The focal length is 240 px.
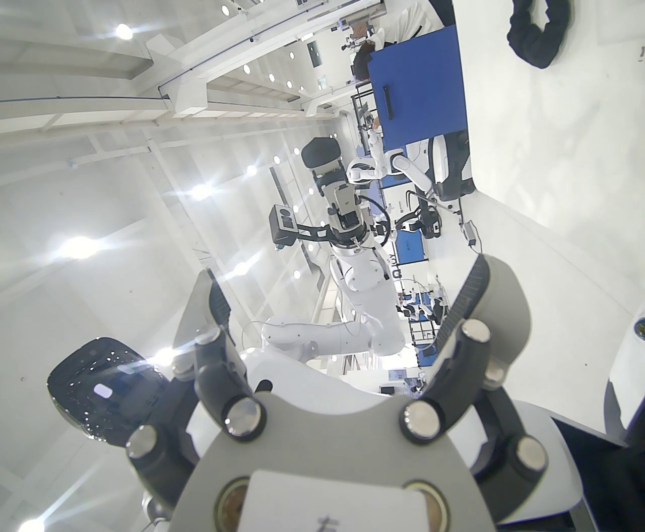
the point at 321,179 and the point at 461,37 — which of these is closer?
the point at 321,179

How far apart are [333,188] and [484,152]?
0.423 m

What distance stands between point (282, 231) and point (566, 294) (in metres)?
1.501

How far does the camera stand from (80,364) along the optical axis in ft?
1.686

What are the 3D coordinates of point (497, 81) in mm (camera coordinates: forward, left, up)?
(426, -310, 320)

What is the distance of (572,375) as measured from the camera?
1.175m

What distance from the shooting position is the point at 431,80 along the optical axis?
107.0 cm

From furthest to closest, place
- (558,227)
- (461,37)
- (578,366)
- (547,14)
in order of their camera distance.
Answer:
(578,366), (461,37), (558,227), (547,14)

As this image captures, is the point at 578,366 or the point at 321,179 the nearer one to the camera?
the point at 321,179

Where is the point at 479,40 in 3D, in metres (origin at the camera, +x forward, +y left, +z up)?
(0.454, -0.302, 0.431)

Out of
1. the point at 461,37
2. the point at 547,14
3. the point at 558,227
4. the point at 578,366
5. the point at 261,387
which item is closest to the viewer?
the point at 547,14

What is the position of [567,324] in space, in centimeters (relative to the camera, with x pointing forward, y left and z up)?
(118.3, -122.3, -35.5)

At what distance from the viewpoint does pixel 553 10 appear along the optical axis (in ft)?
0.753

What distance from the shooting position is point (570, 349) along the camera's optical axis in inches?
46.39

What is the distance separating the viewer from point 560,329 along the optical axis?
1253 millimetres

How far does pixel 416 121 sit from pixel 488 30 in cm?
82.9

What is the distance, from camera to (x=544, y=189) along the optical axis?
1.136ft

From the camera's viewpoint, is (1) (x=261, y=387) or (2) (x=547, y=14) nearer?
(2) (x=547, y=14)

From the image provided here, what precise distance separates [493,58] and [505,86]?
0.227 feet

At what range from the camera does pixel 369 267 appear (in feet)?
1.542

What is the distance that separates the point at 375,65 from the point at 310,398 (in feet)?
4.404

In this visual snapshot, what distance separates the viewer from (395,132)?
1.230m

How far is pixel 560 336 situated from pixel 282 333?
1524 mm
